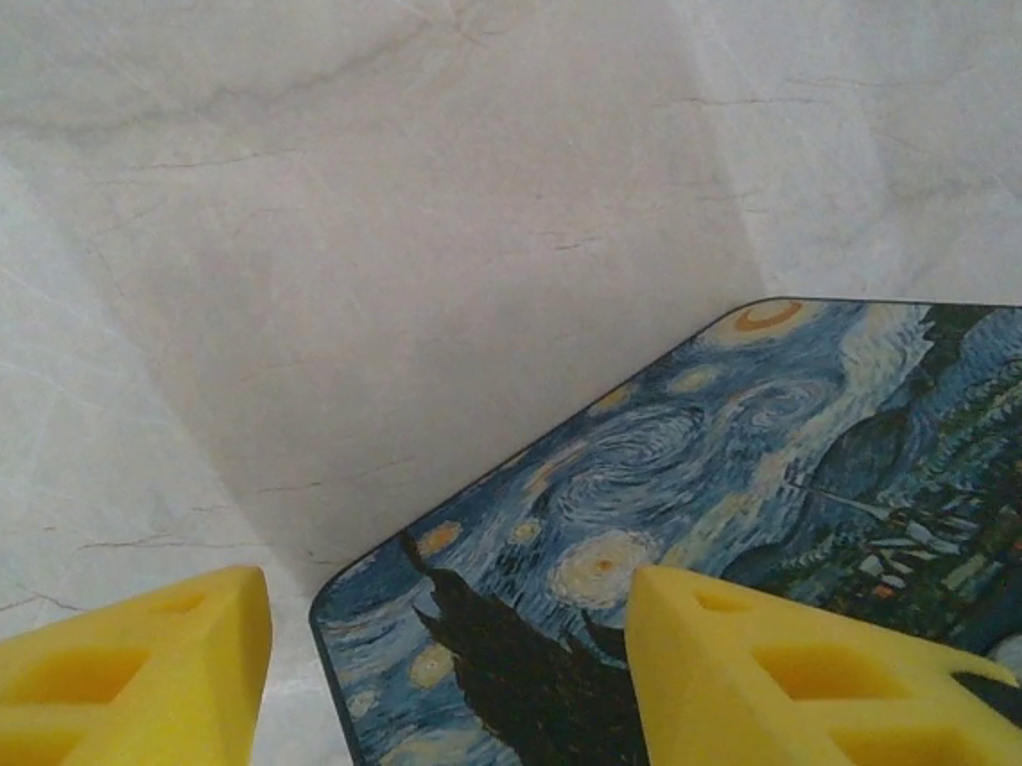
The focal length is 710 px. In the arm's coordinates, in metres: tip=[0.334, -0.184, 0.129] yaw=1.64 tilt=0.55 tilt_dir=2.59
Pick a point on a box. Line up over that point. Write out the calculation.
Box: pixel (721, 497)
Where the gripper would land: (314, 460)
Offset right in the picture: about 0.060 m
Offset up in the picture: about 0.005 m, ignoring height (the point only appears below the landing spot because of the viewpoint)
Picture right, in the arm's axes = (cos(yaw), sin(yaw)) = (cos(1.64), sin(1.64)) = (-0.069, 0.998)
Picture up, in the arm's axes = (-sin(yaw), cos(yaw)) = (-0.998, -0.069)
Move = offset right * picture right + offset up * picture up = 0.060 * (-0.069, 0.998) + 0.005 * (-0.998, -0.069) = (-0.009, 0.060) m
Target = tip + move = (0.334, -0.184) + (-0.009, 0.060) = (0.325, -0.124) m
Distance to move = sqrt((-0.009)^2 + 0.060^2) = 0.061 m
Already lined up (within 0.02 m)? 0.061 >= 0.02, so no
